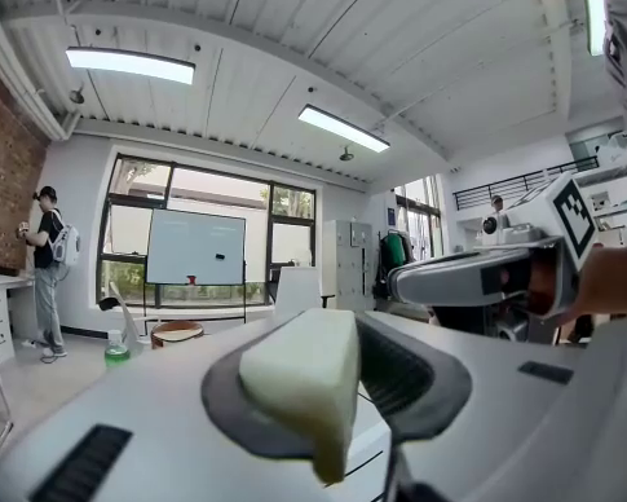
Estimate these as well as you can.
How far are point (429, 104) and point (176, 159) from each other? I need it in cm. ~375.5 cm.
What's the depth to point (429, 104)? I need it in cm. ~167.6 cm.
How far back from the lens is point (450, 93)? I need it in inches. ~56.6 in.
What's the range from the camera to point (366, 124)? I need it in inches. ~87.9 in.
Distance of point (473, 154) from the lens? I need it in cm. ~229.1 cm.
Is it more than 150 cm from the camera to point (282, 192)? Yes.
